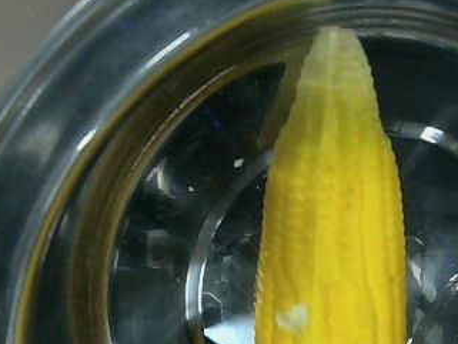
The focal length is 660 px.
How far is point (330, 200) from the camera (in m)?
0.19
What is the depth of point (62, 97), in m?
0.14
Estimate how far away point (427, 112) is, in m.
0.24
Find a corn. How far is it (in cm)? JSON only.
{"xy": [331, 269], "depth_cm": 19.3}
